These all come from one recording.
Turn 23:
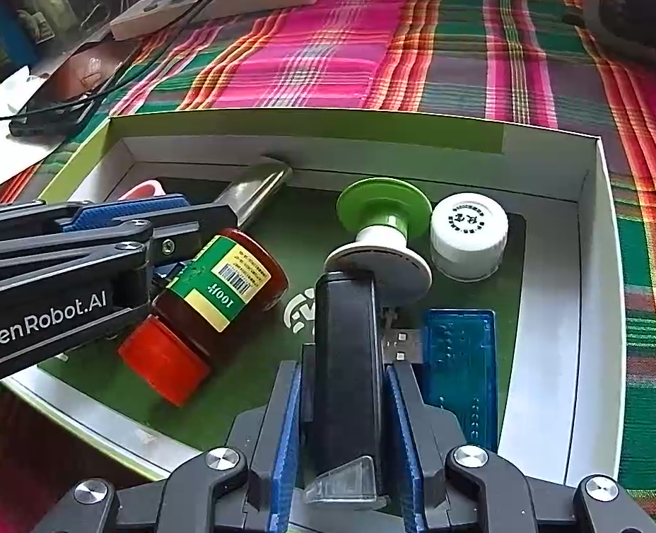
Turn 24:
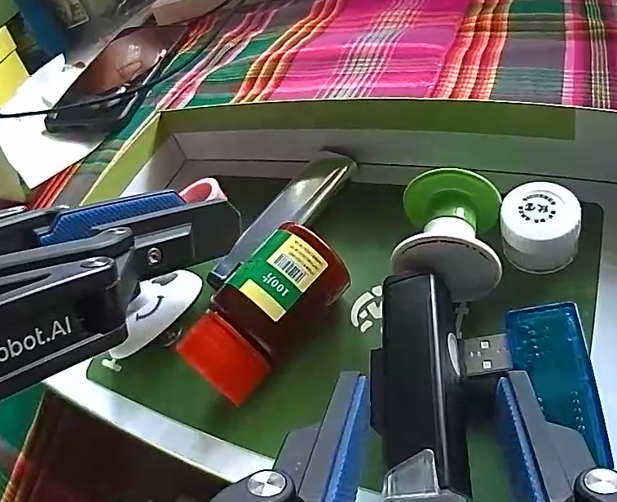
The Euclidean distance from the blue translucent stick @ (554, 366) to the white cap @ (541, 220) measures 50 millimeters.
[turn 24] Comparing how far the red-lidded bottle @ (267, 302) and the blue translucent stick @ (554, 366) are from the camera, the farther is the red-lidded bottle.
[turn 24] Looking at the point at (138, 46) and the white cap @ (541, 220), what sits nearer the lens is the white cap @ (541, 220).
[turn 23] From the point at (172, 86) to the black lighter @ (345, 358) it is 262 millimeters.
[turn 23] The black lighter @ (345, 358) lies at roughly 112 millimeters from the camera.
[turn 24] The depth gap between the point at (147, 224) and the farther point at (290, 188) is 66 millimeters.
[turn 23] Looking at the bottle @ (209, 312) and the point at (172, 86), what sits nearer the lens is the bottle @ (209, 312).
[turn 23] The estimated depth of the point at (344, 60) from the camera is 265 millimeters.
